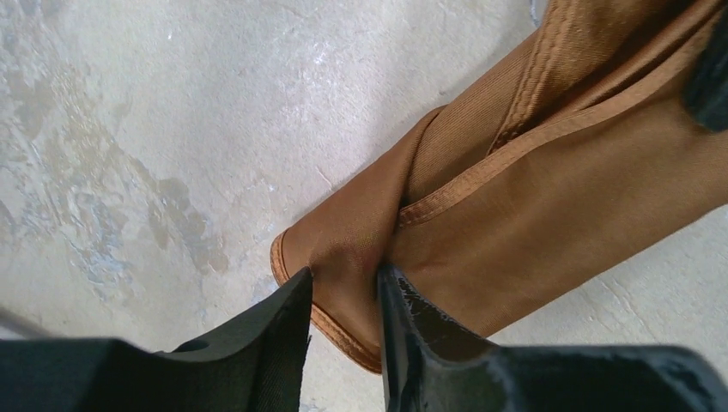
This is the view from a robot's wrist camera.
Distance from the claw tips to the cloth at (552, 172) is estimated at 83 mm.
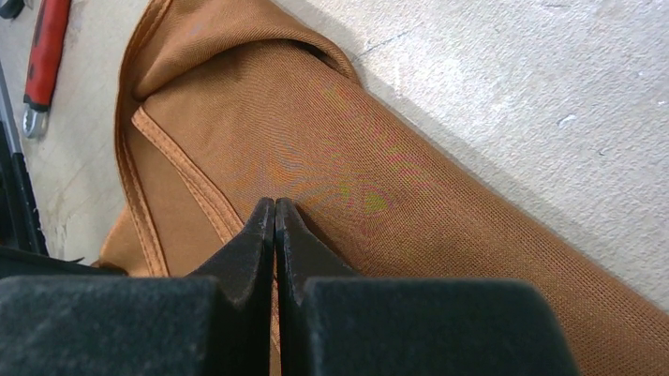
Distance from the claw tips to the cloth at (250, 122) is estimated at 34 mm.
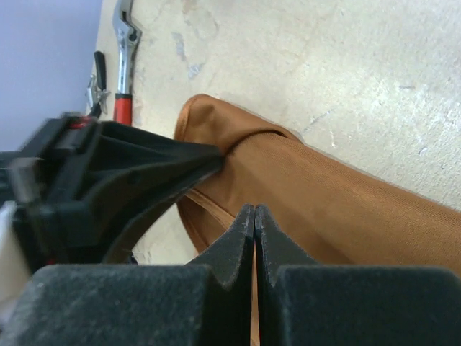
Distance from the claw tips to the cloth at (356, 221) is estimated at 49 mm.
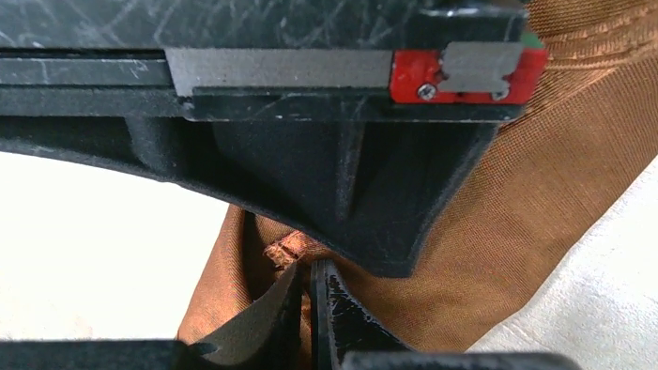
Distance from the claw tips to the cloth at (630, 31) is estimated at 114 mm.
